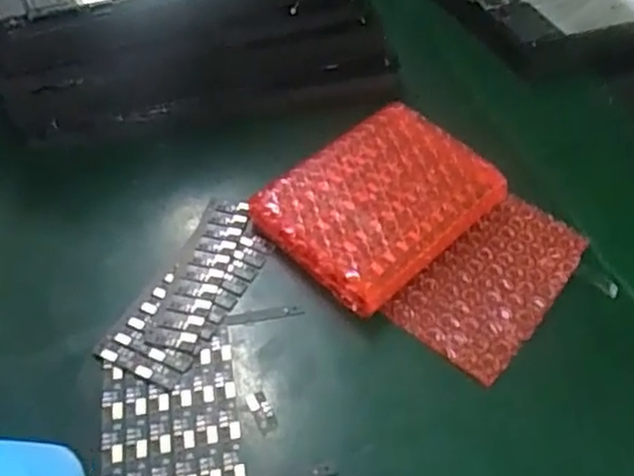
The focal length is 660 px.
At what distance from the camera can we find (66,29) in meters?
0.361

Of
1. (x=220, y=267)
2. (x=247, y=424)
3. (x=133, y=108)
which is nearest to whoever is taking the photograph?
(x=247, y=424)

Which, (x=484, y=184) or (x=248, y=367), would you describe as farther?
(x=484, y=184)

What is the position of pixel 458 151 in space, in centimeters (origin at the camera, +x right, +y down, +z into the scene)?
(8.4, -5.1, 37.9)

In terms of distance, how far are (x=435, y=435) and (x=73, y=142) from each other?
0.268 m

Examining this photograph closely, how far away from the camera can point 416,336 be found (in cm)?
33.5

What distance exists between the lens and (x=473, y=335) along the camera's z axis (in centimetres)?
33.3

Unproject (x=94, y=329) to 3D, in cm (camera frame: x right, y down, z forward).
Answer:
(-10.7, 4.4, 33.1)

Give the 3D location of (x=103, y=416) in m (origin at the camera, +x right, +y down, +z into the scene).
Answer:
(-0.095, 0.079, 0.308)

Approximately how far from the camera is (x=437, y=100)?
46.5 centimetres

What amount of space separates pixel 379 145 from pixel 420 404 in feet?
0.497

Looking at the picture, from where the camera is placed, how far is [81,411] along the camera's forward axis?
309 mm

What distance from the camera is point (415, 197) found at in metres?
0.361

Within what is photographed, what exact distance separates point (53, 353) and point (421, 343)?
0.177 metres

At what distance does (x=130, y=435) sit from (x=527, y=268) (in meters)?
0.219

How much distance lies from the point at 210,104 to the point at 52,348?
0.568 feet

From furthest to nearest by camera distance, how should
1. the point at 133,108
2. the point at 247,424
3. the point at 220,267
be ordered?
1. the point at 133,108
2. the point at 220,267
3. the point at 247,424

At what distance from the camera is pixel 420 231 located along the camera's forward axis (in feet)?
1.145

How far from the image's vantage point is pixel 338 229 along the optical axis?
1.148 ft

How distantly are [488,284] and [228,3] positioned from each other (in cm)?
21.9

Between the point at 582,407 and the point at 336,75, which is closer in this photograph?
the point at 582,407

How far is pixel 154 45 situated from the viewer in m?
0.380
